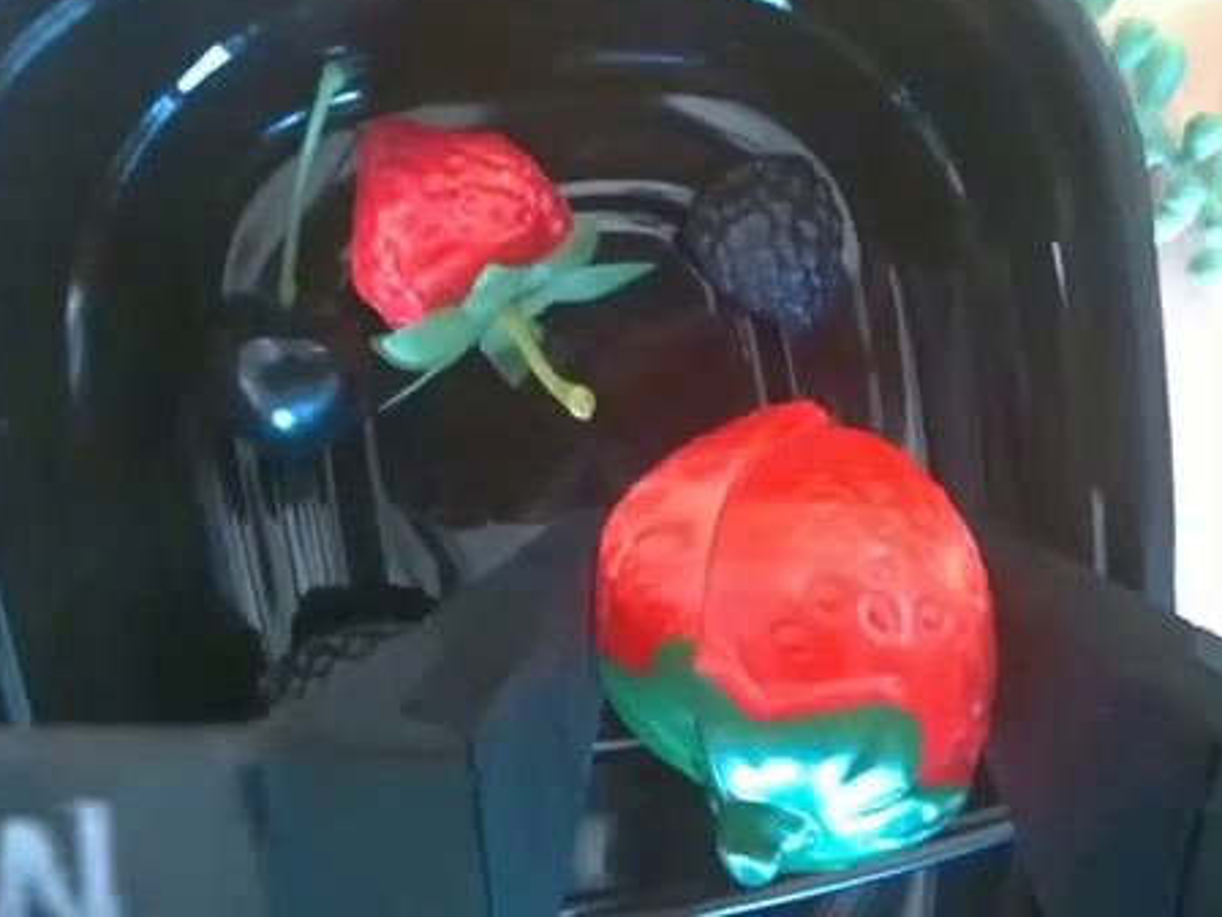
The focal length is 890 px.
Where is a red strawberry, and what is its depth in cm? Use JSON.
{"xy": [474, 248], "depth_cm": 12.2}
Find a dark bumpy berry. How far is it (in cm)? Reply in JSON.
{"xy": [766, 227], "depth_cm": 13.5}
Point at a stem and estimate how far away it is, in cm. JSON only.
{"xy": [570, 395], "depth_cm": 13.6}
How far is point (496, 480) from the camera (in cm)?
14.7
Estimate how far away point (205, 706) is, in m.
0.13
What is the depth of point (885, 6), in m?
0.11
